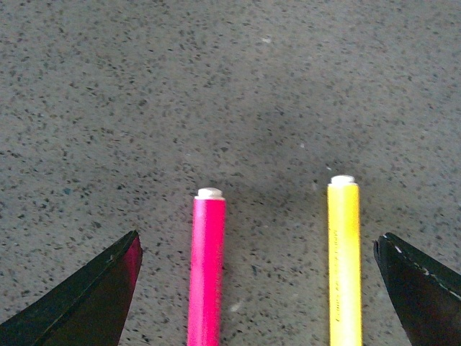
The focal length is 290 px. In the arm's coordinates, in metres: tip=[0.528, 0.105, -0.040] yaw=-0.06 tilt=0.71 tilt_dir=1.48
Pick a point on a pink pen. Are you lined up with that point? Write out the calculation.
Pink pen: at (209, 203)
Going straight down, the gripper lands at: (241, 237)
Offset right in the picture ≈ -0.017 m
Offset up in the picture ≈ 0.017 m
Picture right, in the arm's axes = (cos(yaw), sin(yaw)) = (cos(-0.06), sin(-0.06)) = (0.998, -0.060)
Picture up, in the arm's axes = (-sin(yaw), cos(yaw)) = (0.060, 0.998)
Move = offset right * picture right + offset up * picture up = -0.017 * (0.998, -0.060) + 0.017 * (0.060, 0.998) = (-0.016, 0.018) m
New position = tip + move = (0.528, 0.105) + (-0.016, 0.018) = (0.512, 0.123) m
Distance to move = sqrt((-0.016)^2 + 0.018^2) = 0.024 m
Lined up (within 0.02 m)? 0.024 >= 0.02, so no
